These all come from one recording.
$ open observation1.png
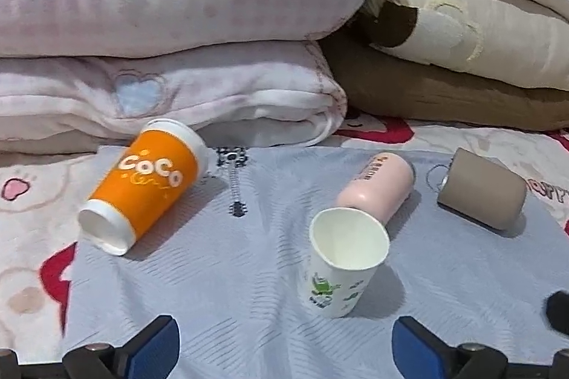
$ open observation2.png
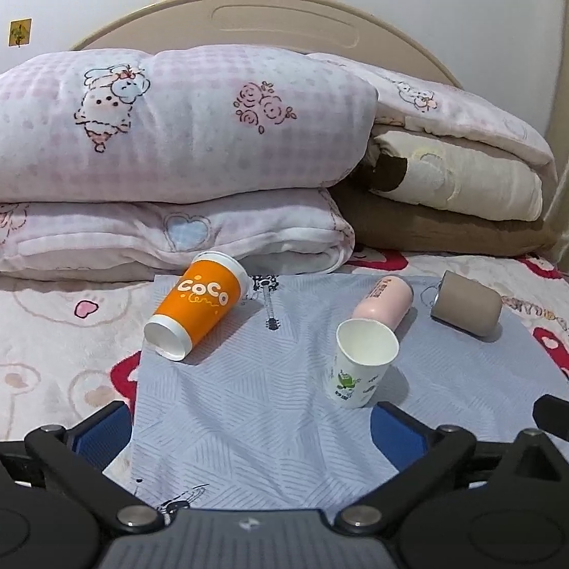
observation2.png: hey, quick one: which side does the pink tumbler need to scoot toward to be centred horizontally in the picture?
Left
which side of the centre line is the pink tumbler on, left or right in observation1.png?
Right
